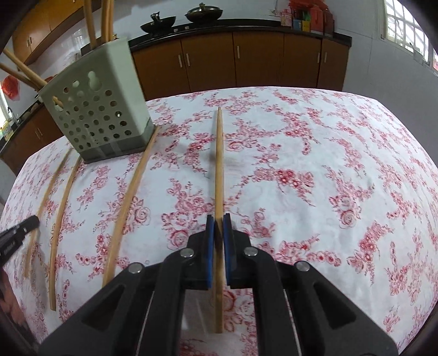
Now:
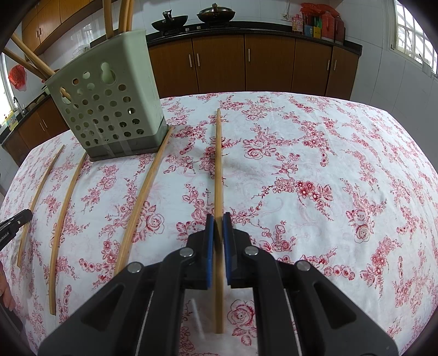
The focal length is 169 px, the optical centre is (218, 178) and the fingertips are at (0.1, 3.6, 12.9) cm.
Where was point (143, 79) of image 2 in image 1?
[127, 83]
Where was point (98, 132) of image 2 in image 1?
[90, 136]
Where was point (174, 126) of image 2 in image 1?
[161, 125]
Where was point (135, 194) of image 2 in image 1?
[125, 190]
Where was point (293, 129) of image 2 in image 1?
[275, 121]
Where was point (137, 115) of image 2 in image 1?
[124, 118]
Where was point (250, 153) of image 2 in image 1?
[231, 146]
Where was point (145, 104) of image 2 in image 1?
[130, 107]
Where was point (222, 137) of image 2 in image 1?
[205, 133]
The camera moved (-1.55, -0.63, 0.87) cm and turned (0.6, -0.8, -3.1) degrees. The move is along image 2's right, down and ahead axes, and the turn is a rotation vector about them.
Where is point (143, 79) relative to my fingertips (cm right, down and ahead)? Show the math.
Same point in image 1: (127, 83)
Lens distortion: too large to triangulate
Estimated depth ~ 13.7 cm
Right of the camera ~ -7.6 cm
Down from the camera ~ -10.2 cm
From the fingertips = (right, down, depth) - fingertips = (-7.6, -10.2, 13.7) - (0.1, 3.6, 12.9) = (-7.7, -13.8, 0.8) cm
Between the fingers? no
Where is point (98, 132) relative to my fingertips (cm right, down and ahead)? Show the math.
Same point in image 1: (90, 136)
Lens distortion: too large to triangulate
Estimated depth ~ 16.7 cm
Right of the camera ~ -15.0 cm
Down from the camera ~ -5.8 cm
From the fingertips = (right, down, depth) - fingertips = (-15.0, -5.8, 16.7) - (0.1, 3.6, 12.9) = (-15.1, -9.4, 3.8) cm
Between the fingers? no
